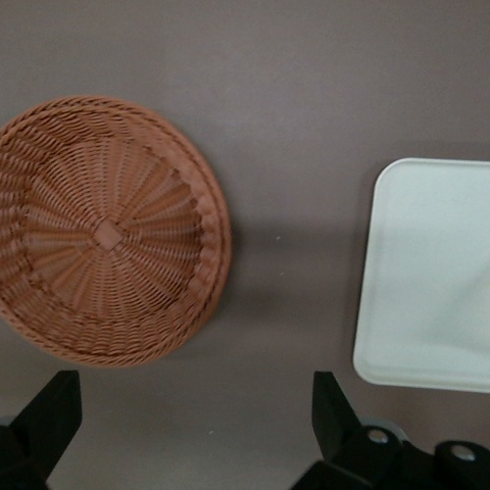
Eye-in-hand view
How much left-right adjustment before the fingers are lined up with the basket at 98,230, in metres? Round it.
I'd say 0.14 metres to the left.
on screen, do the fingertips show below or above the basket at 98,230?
The fingertips appear below the basket at 98,230 in the picture.
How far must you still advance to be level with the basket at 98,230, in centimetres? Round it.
Close to 31 centimetres.
